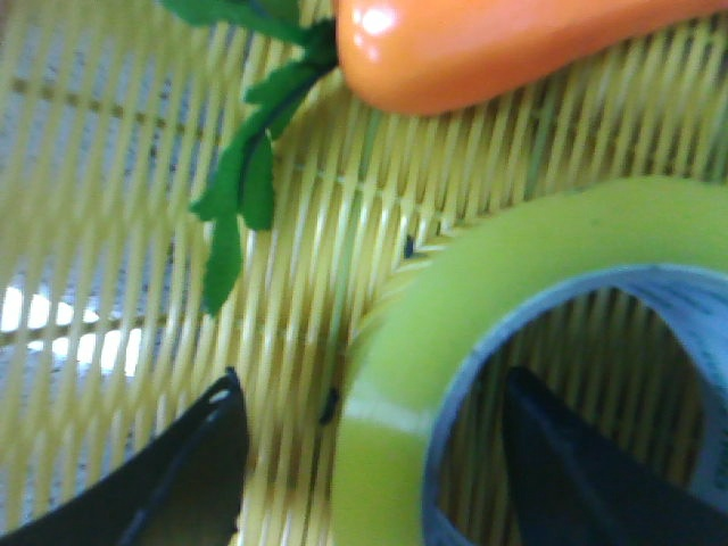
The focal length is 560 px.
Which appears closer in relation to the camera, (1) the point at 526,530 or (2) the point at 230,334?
(1) the point at 526,530

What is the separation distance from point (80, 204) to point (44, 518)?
0.259 feet

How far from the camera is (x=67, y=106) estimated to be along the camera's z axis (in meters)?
0.13

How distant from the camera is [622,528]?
0.206 ft

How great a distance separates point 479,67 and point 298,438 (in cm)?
9.6

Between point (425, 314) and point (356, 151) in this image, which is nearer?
point (425, 314)

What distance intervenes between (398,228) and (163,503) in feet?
0.28

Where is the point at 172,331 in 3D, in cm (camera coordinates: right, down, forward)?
(-4.6, 1.7, 13.2)

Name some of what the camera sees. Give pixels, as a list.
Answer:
- yellow band (455,330)

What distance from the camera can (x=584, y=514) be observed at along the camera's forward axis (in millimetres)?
73

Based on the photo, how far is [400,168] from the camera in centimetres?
13.9

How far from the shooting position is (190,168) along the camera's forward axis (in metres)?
0.13

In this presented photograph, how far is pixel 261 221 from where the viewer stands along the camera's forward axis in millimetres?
135

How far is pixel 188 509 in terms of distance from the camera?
0.08 metres

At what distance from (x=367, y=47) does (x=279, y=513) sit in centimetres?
11.0

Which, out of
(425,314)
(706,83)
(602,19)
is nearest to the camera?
(425,314)

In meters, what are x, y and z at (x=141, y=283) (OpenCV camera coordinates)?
(-0.053, 0.005, 0.132)

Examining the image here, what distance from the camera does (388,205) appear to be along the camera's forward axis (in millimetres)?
139
